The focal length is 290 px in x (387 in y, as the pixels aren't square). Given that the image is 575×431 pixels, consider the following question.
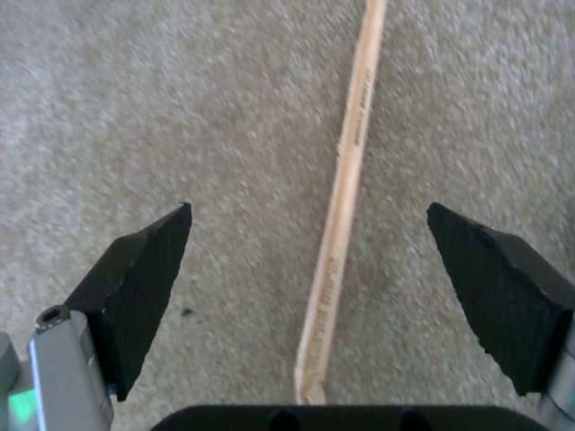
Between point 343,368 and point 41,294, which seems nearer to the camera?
point 343,368

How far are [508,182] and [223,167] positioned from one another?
0.532 feet

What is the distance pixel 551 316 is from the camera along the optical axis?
7.0 cm

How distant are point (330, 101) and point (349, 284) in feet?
0.275

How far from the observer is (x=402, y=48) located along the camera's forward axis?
0.578 ft

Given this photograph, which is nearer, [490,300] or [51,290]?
[490,300]

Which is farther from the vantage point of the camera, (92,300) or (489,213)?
(489,213)

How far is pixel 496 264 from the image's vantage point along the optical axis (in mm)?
87

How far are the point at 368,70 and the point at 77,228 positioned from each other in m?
0.205

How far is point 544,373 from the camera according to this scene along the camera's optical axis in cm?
7.4

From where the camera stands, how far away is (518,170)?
15.4 cm

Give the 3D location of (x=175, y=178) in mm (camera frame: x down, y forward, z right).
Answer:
(-17, 191, -74)

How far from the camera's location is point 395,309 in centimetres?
15.4

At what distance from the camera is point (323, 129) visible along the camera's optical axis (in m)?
0.177

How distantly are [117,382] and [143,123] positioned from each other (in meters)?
0.164

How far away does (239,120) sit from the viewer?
0.189 meters

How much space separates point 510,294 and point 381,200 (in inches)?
3.39

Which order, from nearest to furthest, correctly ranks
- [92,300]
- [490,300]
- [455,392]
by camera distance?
[92,300] → [490,300] → [455,392]

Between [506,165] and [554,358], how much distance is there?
0.108m

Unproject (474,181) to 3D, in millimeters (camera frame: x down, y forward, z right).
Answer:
(-13, 157, 100)

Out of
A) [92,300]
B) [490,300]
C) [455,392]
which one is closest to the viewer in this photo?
[92,300]

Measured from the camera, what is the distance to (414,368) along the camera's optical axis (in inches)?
5.82

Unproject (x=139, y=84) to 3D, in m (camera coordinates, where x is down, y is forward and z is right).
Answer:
(-0.071, 0.209, -0.109)
